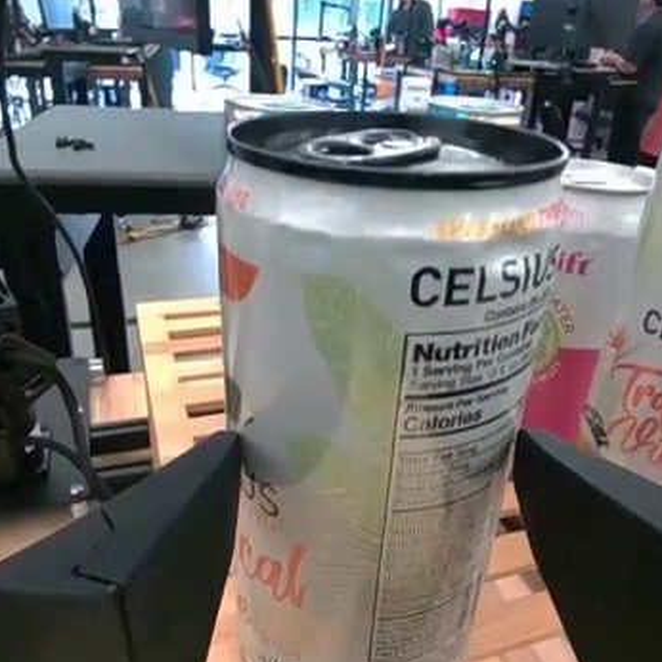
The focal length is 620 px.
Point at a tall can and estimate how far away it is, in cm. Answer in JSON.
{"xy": [389, 211], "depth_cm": 8.1}
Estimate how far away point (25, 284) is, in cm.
86.2
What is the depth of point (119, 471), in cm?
47.9
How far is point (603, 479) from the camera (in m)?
0.08
